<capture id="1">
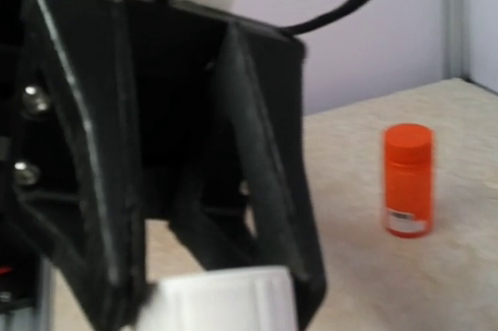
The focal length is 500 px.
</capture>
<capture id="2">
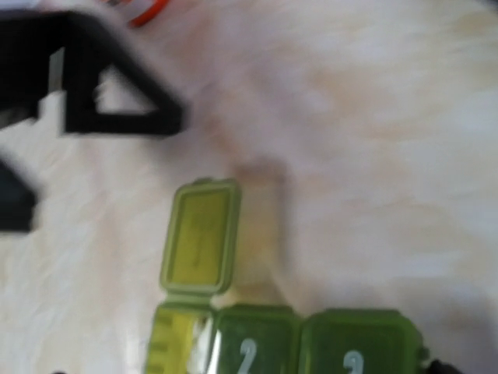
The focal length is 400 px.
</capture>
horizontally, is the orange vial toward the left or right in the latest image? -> Left.
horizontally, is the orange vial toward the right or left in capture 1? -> Right.
